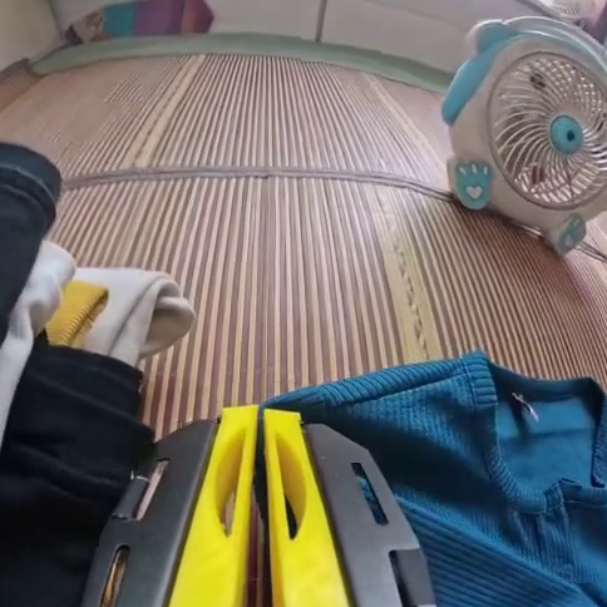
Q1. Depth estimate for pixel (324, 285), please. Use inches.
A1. It's roughly 13.5 in from the lens.

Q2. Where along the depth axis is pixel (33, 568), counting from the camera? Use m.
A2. About 0.067 m from the camera.

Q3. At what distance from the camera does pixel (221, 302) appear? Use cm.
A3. About 31.5 cm from the camera.

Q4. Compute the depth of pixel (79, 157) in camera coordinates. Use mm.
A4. It's roughly 479 mm from the lens.

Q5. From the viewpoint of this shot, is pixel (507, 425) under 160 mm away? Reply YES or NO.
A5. NO

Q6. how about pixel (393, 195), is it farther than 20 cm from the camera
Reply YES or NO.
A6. YES

